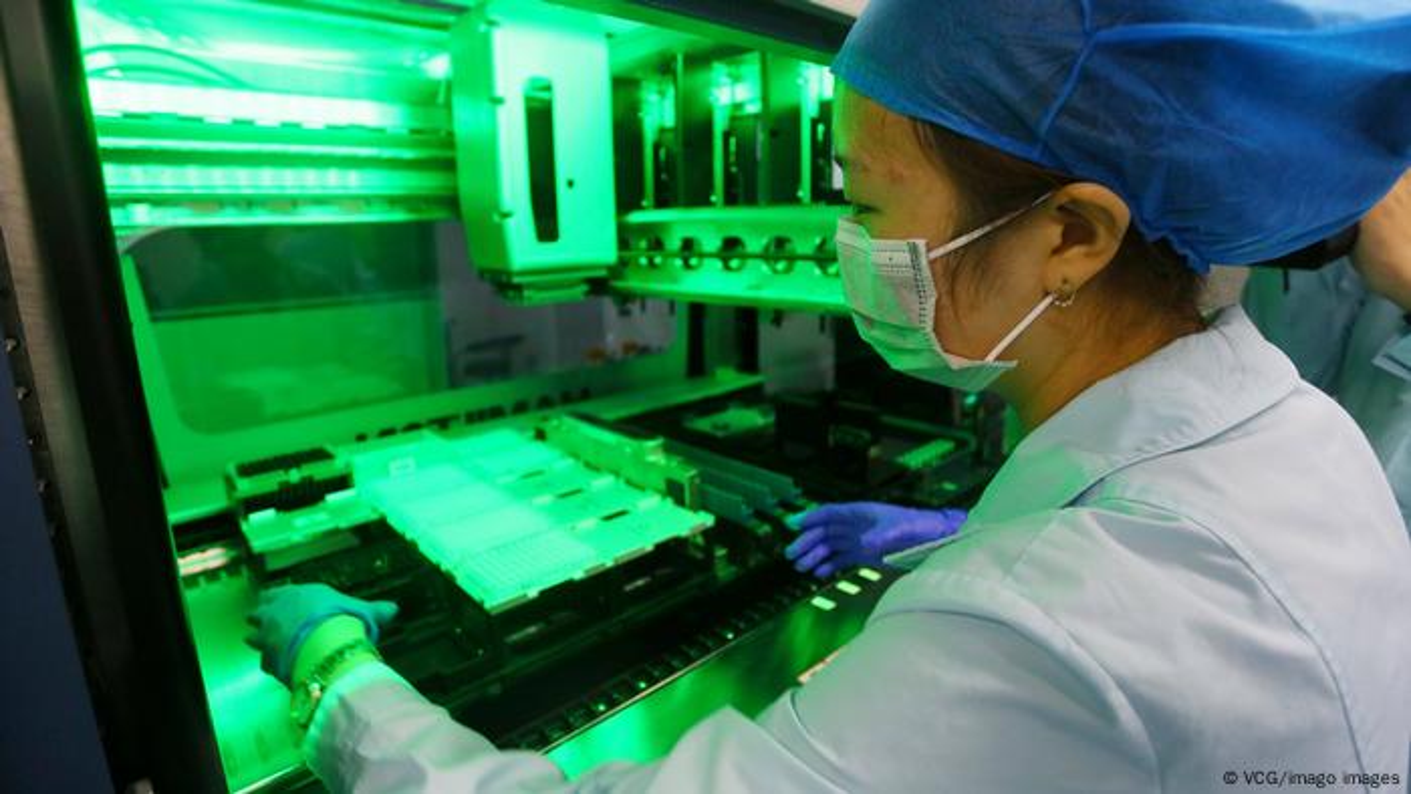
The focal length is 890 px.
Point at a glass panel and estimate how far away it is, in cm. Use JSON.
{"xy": [351, 319], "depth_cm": 132.6}
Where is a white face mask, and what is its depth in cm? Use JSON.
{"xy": [912, 305], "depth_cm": 53.2}
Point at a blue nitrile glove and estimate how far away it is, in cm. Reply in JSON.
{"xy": [863, 535], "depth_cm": 83.6}
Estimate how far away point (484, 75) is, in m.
0.854
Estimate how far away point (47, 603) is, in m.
0.416
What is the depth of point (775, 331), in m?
1.415
